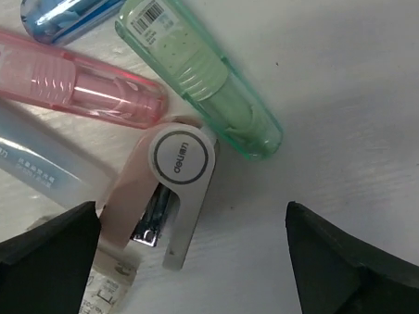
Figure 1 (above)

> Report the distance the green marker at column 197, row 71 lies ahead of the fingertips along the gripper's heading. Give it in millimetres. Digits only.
39
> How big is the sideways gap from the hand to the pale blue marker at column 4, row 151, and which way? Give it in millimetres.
left by 80
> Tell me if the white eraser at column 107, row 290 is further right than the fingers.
No.
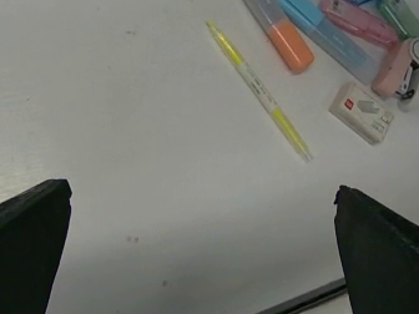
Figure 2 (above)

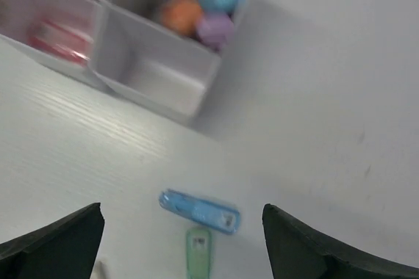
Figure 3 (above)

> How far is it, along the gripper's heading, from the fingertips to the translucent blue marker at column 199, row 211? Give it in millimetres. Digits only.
79
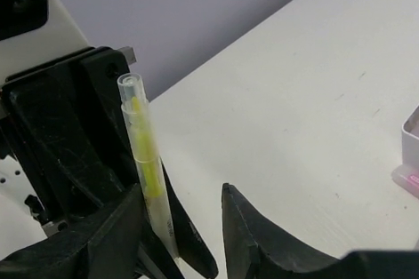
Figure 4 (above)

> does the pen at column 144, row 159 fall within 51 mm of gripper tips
Yes.
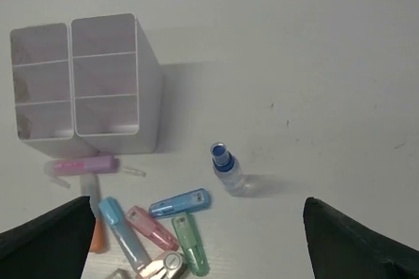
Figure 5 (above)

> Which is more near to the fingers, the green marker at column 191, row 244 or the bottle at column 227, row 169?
bottle
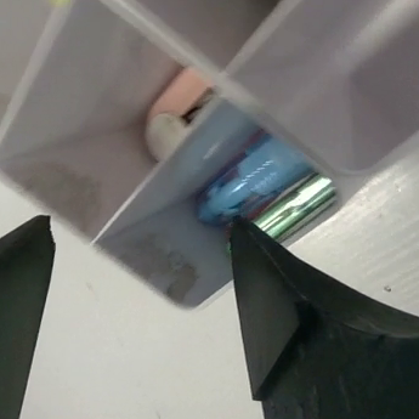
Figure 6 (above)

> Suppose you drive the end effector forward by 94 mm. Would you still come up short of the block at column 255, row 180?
No.
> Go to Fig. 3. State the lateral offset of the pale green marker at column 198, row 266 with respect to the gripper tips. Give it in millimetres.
right by 11
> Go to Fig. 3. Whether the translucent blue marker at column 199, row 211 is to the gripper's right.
Yes.
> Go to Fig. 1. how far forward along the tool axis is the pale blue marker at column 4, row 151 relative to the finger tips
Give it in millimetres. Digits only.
22
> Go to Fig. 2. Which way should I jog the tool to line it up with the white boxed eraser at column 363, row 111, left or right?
right
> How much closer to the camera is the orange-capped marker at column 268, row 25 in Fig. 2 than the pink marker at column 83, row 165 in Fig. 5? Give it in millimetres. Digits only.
131
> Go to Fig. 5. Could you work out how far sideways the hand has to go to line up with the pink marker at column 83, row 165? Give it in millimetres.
left by 189
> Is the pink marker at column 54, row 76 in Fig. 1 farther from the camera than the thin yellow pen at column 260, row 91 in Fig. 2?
No.
